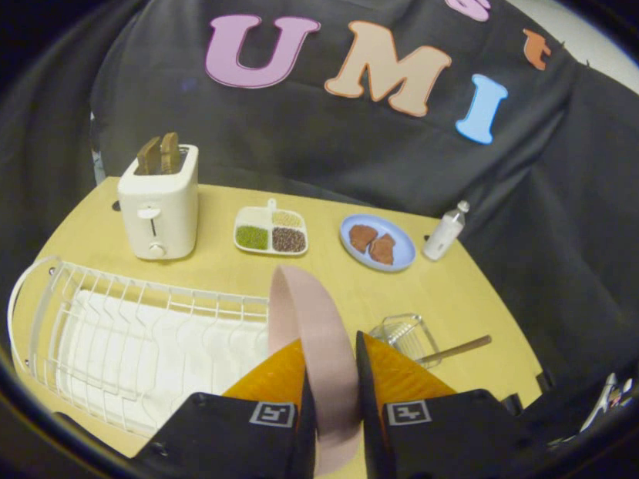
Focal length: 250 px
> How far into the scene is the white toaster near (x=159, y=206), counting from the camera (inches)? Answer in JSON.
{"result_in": 13.0}
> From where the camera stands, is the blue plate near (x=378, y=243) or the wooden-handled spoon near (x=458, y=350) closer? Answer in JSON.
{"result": "wooden-handled spoon"}
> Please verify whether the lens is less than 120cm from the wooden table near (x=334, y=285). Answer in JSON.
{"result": true}
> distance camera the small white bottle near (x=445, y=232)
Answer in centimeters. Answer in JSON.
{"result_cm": 59.3}
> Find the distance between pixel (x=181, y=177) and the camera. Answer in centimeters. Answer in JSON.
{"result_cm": 35.4}
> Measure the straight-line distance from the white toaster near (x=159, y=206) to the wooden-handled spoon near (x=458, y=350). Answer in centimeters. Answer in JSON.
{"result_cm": 47.9}
